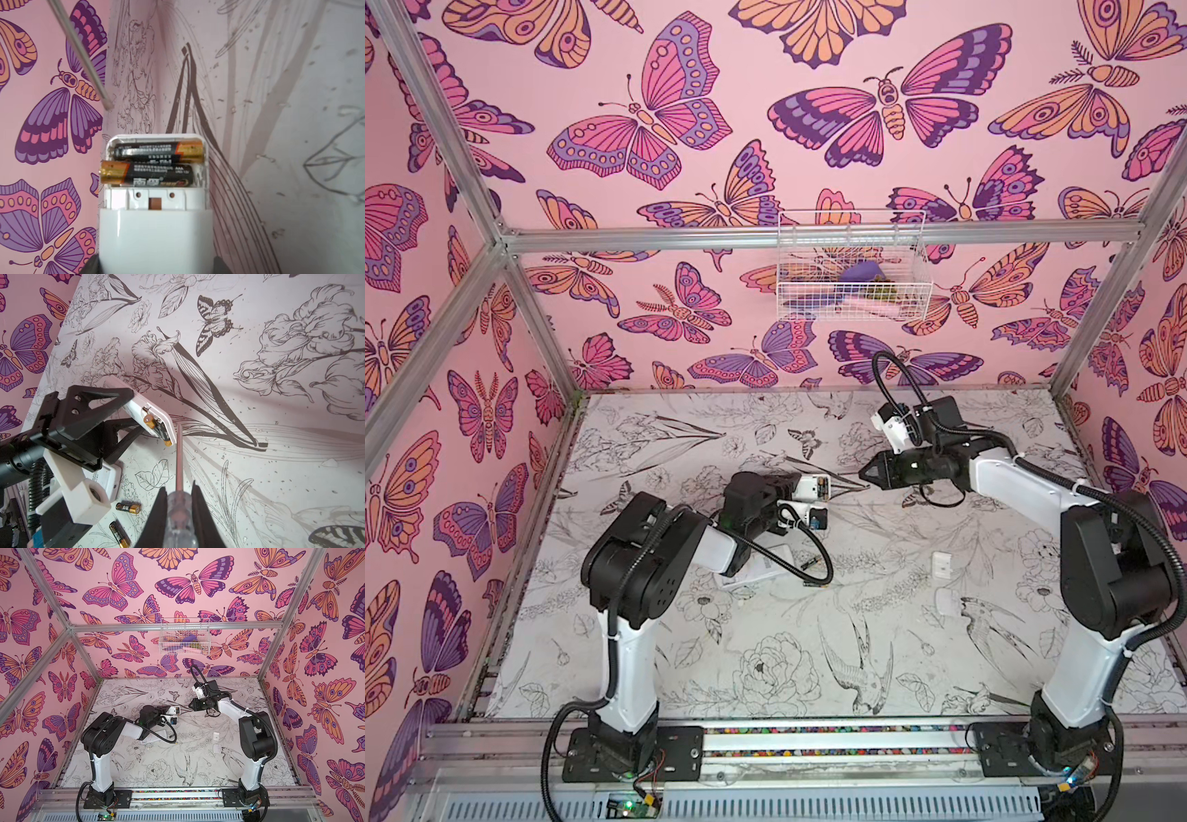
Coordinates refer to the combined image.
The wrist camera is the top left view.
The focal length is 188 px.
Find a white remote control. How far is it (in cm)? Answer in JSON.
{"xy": [154, 243], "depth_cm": 8.3}
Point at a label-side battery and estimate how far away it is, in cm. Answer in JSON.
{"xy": [147, 176], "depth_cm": 8.9}
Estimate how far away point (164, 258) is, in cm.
8.2
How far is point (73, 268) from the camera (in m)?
0.38
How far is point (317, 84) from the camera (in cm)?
7.7
